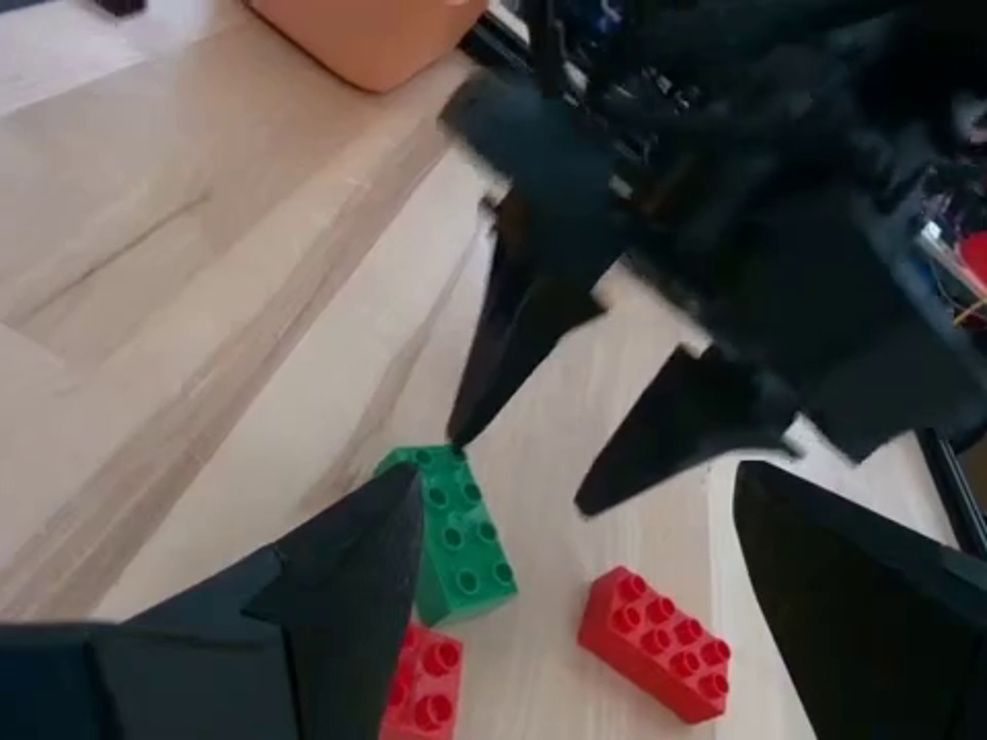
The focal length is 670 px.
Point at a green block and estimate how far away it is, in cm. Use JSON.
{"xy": [451, 537], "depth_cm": 24.1}
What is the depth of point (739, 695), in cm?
30.5
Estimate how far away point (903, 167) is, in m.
0.157
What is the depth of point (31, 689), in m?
0.037
